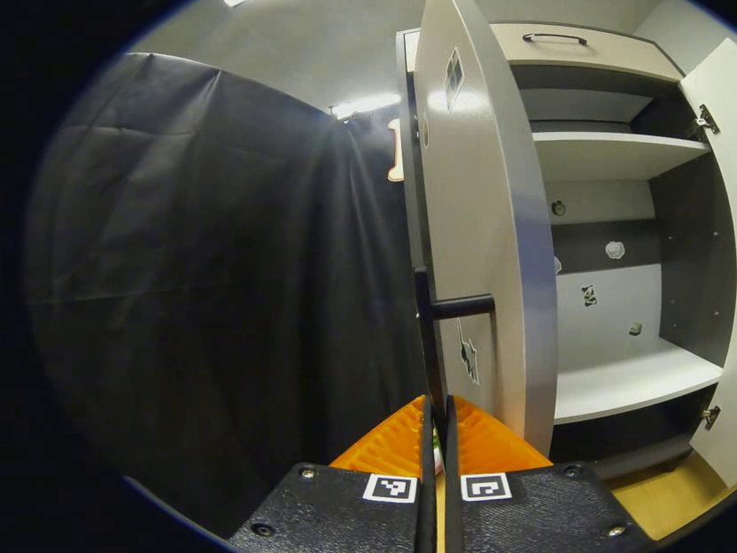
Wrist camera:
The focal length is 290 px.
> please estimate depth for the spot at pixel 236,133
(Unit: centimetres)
61.4
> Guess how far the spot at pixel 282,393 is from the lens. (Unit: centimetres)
69.1
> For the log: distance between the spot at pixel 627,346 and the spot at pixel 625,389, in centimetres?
25.1
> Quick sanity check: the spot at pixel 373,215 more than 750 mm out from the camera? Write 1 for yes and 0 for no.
1
